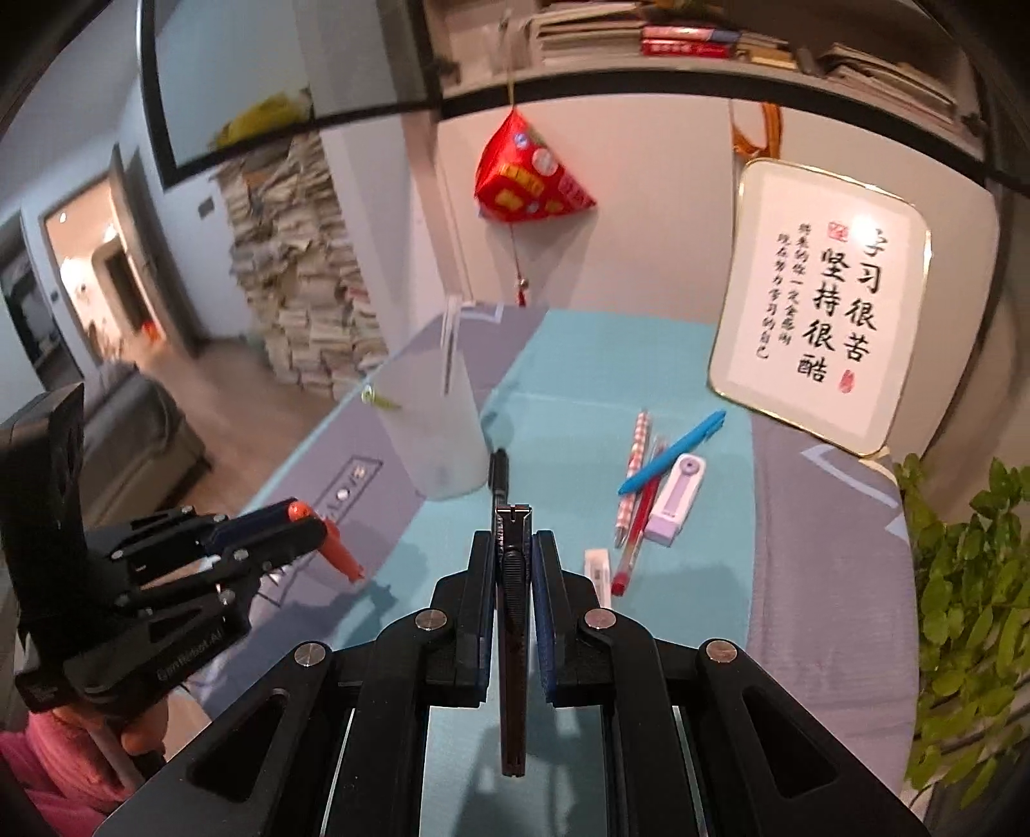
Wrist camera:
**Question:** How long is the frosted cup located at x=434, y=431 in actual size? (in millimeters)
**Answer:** 114 mm

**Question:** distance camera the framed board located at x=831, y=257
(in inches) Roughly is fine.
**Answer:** 9 in

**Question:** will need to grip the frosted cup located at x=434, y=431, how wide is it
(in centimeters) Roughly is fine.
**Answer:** 6 cm

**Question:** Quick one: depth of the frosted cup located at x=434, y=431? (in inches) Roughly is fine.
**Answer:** 10 in

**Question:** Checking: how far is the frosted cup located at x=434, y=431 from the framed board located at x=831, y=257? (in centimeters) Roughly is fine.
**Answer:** 36 cm

